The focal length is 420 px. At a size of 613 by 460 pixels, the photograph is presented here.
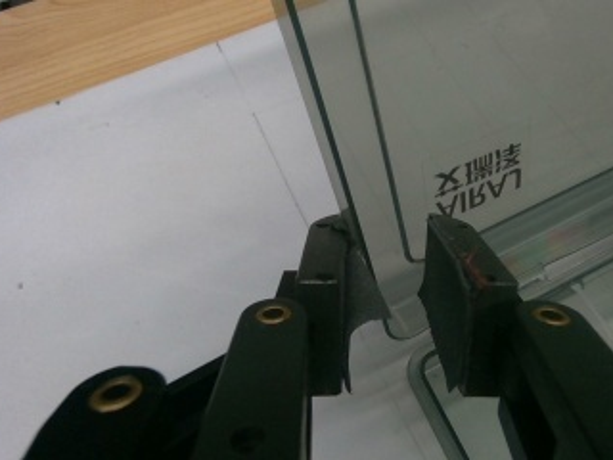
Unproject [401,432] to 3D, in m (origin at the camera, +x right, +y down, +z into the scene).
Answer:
(0.032, 0.068, 0.136)

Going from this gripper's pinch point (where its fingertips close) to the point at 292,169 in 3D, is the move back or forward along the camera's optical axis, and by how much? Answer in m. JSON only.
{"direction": "forward", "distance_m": 0.068}

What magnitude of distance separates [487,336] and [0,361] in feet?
0.563

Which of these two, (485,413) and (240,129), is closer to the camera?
(485,413)

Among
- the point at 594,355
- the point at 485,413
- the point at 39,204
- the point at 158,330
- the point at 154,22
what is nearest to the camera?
the point at 594,355

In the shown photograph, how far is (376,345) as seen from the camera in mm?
147

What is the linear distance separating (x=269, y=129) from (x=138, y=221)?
0.222 feet

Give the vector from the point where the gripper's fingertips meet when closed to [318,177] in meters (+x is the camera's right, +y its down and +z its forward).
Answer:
(-0.015, -0.030, 0.065)

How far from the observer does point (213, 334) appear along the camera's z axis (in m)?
0.156

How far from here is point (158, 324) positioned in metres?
0.161

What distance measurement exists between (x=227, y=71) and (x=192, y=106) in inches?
0.97

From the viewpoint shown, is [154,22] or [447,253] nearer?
[447,253]

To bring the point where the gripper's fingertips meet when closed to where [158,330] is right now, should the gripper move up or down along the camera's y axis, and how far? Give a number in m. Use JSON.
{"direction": "down", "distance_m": 0.030}

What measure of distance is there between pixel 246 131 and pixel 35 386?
126 millimetres

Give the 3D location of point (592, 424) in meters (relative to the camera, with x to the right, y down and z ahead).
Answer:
(0.034, 0.023, 0.046)

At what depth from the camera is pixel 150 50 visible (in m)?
0.241

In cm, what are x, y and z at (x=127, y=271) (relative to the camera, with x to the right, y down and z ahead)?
(-7.0, 1.6, 17.0)

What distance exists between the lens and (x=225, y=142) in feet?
0.620

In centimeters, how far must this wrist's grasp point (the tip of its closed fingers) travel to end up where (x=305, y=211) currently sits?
6.5

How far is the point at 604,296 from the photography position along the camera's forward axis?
143 mm

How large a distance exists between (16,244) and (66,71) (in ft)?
0.367

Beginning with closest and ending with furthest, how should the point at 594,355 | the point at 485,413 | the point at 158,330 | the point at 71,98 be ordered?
the point at 594,355 → the point at 485,413 → the point at 158,330 → the point at 71,98

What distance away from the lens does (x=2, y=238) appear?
0.599 feet

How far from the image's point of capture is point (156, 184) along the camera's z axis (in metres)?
0.184

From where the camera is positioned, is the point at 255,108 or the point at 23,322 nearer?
the point at 23,322

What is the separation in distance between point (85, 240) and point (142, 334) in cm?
4.9

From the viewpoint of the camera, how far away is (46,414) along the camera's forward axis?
6.02 inches
